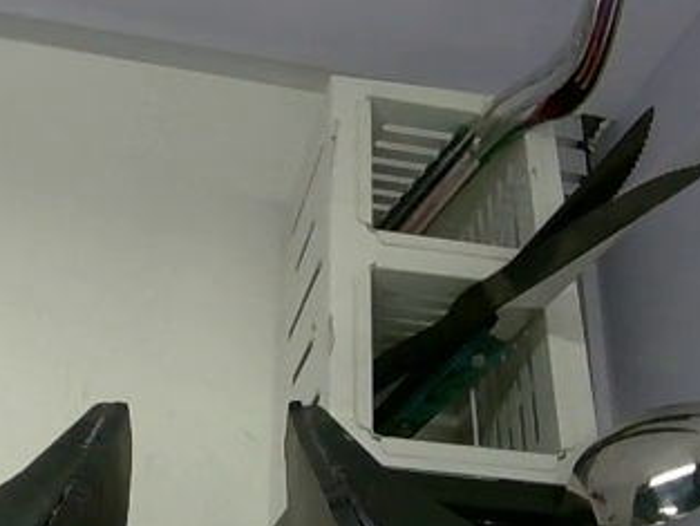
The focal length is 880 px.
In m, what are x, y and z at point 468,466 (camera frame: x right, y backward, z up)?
(0.043, -0.333, -0.075)

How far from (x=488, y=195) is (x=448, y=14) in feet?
0.605

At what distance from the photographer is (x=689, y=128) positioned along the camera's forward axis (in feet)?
1.861

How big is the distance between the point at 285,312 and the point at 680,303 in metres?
0.233

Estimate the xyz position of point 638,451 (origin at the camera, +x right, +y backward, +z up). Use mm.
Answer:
(99, -322, -65)

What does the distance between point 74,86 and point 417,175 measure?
0.755 ft

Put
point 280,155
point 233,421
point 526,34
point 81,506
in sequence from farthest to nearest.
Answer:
point 526,34 → point 280,155 → point 233,421 → point 81,506

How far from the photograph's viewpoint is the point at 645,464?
32.0cm

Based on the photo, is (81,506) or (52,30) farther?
(52,30)

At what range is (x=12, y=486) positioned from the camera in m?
0.097

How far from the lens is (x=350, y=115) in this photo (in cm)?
41.0

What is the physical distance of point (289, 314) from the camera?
17.97 inches

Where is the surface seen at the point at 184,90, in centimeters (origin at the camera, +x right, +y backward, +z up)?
(-10.6, -56.0, 11.0)

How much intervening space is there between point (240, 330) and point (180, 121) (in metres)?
0.147

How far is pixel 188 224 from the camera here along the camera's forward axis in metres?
0.511

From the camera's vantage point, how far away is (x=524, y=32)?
0.594 m

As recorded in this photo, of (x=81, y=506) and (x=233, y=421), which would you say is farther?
(x=233, y=421)

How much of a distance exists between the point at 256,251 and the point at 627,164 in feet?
0.736

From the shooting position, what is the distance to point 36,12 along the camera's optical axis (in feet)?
1.880

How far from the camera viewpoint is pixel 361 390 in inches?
13.35

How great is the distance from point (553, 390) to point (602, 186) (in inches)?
3.20

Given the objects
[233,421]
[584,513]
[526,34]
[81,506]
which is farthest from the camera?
[526,34]

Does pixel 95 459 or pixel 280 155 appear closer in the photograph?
pixel 95 459
